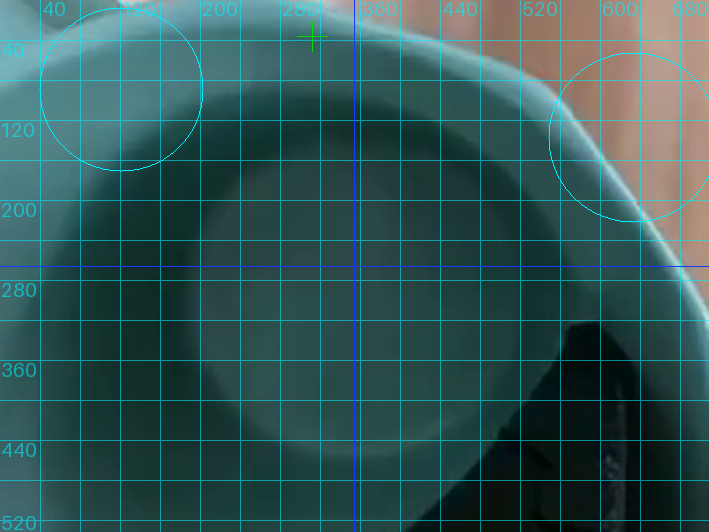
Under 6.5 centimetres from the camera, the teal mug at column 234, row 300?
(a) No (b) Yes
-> (a)
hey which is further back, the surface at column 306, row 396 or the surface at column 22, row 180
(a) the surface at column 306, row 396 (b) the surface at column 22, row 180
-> (a)
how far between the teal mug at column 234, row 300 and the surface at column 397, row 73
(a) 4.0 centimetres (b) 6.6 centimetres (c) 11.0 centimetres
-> (b)
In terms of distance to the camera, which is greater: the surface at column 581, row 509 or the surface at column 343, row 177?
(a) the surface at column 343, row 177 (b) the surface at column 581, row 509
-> (a)
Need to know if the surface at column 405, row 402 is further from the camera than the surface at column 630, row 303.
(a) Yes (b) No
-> (a)
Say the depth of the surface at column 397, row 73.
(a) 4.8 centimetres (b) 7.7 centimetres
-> (b)
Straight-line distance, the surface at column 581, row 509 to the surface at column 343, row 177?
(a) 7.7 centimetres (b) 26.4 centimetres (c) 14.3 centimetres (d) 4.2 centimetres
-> (a)
